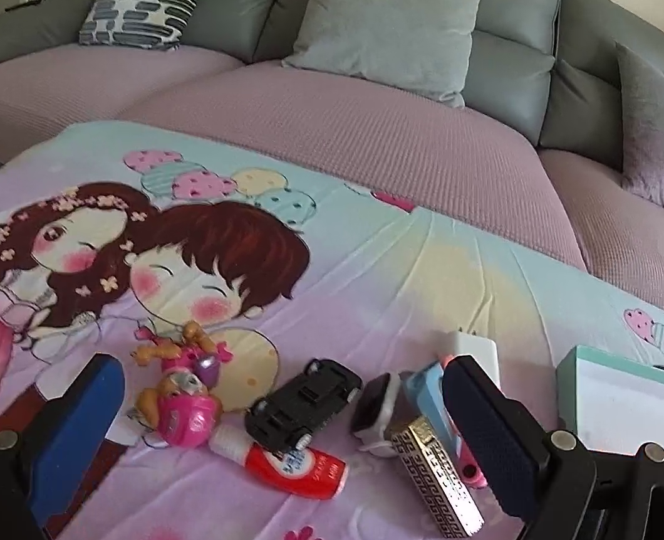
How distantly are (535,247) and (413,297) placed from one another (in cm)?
24.4

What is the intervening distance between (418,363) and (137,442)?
190 millimetres

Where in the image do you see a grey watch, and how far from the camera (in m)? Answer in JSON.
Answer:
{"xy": [376, 407], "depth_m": 0.210}

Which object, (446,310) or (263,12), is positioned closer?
(446,310)

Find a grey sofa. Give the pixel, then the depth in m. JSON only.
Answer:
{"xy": [408, 113], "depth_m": 0.645}

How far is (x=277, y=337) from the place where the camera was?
0.257 metres

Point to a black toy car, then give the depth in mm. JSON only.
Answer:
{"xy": [304, 401], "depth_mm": 205}

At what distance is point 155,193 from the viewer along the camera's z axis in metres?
0.339

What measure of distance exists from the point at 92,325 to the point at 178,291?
0.070 meters

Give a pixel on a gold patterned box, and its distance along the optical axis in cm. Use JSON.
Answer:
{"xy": [439, 483], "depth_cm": 17.7}

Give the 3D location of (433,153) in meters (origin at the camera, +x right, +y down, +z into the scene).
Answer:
(0.155, -0.170, 0.542)

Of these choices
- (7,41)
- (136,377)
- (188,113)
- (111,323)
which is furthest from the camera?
(7,41)

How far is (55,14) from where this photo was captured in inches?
34.08

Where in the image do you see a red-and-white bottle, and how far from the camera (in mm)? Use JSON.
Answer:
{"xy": [295, 467], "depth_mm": 182}

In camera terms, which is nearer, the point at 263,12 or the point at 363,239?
the point at 363,239

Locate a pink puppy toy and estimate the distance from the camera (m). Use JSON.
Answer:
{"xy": [183, 401], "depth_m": 0.176}

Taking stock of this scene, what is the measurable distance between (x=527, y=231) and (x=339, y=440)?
0.378 metres

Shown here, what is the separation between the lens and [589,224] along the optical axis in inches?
21.48

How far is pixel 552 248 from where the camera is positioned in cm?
45.2

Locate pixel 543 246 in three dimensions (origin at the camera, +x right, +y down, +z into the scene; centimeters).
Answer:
(27.8, -2.7, 45.0)

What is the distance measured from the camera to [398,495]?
195mm

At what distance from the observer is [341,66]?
738 millimetres

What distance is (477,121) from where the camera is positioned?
0.719 meters
